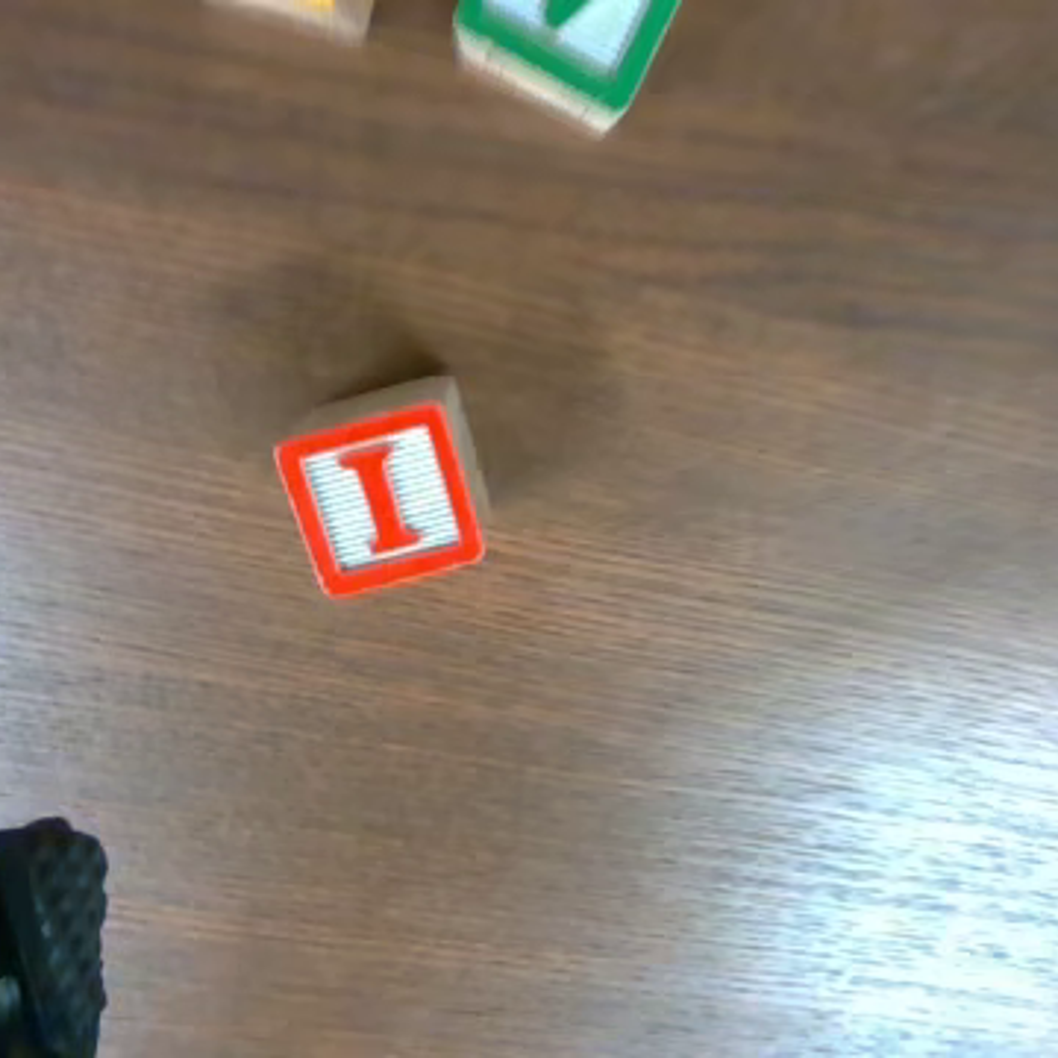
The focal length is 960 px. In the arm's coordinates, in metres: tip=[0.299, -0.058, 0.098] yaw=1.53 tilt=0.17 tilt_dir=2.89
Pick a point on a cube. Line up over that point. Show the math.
Cube: at (565, 48)
Where the gripper would land: (547, 542)
Gap right in the image ≈ 0.002 m
Gap up in the image ≈ 0.088 m
Image right, in the arm's axes = (cos(yaw), sin(yaw)) = (cos(1.53), sin(1.53)) = (0.041, 0.999)
Image up, in the arm's axes = (-sin(yaw), cos(yaw)) = (-0.999, 0.041)
Move = gap right × image right + gap up × image up = 0.002 × (0.041, 0.999) + 0.088 × (-0.999, 0.041) = (-0.088, 0.006) m
Goal = tip + move = (0.299, -0.058) + (-0.088, 0.006) = (0.211, -0.052) m
Distance to move = √((-0.088)² + 0.006²) = 0.088 m
Lined up already (within 0.02 m)? 0.088 ≥ 0.02, so no
